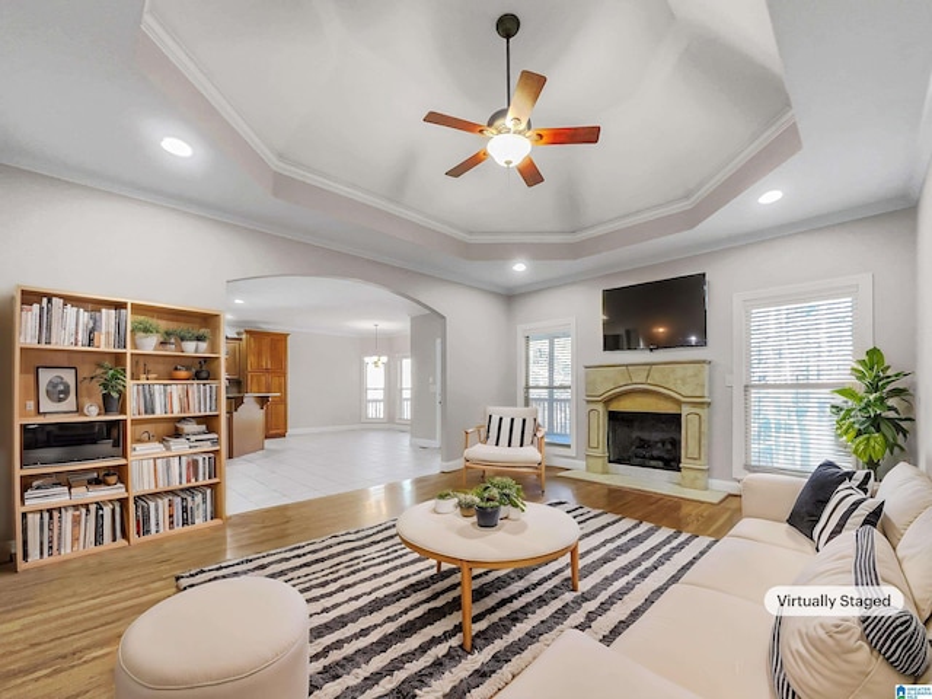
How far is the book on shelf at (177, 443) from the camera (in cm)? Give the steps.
Edge pixels: (161, 443), (193, 443)
Real span ≈ 25.7 cm
Span in pixels = 193 - 161 = 32 px
Focal length ≈ 420 px
Depth = focal length × real span / span in pixels = 420 × 25.7 / 32 = 337.3 cm
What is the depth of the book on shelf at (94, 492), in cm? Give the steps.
Edge pixels: (70, 493), (125, 488)
Real span ≈ 39.8 cm
Span in pixels = √((125 - 70)² + (493 - 488)²) = 55 px
Depth = focal length × real span / span in pixels = 420 × 39.8 / 55 = 303.9 cm
